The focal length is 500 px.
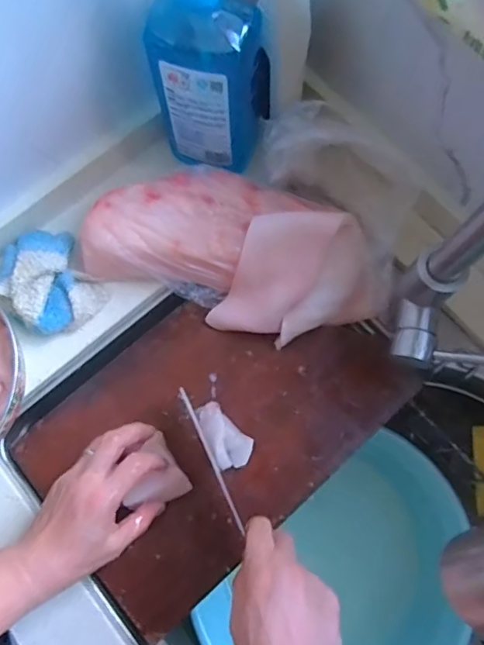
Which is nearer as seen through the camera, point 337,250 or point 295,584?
point 295,584

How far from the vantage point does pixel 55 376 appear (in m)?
0.526

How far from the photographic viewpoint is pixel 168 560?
0.490 meters

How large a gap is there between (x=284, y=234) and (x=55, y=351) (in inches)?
10.46

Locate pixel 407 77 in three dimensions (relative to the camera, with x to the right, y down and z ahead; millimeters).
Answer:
(152, -225, 462)

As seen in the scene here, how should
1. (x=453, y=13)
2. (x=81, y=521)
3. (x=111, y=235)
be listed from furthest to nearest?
(x=111, y=235) → (x=81, y=521) → (x=453, y=13)

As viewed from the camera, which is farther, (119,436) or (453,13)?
(119,436)

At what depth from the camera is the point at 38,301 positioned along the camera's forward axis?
0.507 meters

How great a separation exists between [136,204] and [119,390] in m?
0.196

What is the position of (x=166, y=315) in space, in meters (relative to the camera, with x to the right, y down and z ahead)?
(-0.084, -0.008, 0.558)

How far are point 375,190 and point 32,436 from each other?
0.440 meters

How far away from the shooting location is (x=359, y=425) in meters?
0.514

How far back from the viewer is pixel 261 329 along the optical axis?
52.3cm

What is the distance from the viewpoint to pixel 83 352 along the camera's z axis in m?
0.535

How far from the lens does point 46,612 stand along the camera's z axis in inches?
18.09

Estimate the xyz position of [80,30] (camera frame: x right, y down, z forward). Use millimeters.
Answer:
(-139, -251, 432)

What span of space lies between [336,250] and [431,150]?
136 millimetres

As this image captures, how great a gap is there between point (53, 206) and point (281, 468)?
373 mm

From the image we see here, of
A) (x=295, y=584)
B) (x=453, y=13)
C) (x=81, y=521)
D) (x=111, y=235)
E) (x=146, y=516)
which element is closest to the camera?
(x=453, y=13)

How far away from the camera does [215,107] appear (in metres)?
0.469

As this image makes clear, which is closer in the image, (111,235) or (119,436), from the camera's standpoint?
(119,436)

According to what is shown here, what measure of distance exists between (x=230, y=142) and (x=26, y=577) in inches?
17.06

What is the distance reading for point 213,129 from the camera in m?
0.500
